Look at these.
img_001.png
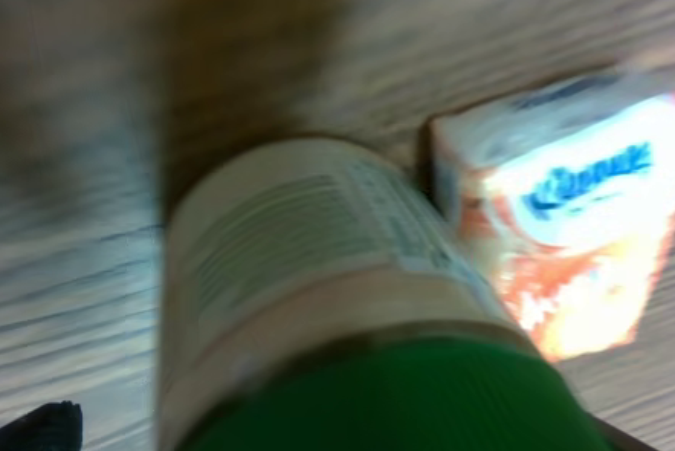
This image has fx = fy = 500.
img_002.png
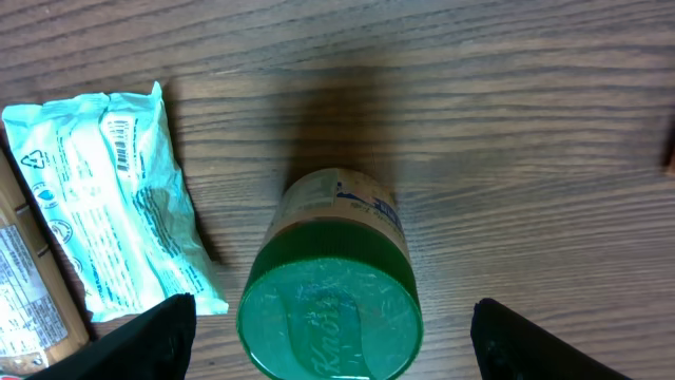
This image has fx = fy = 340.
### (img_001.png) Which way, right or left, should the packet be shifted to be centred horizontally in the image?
left

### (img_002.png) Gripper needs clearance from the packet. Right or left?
right

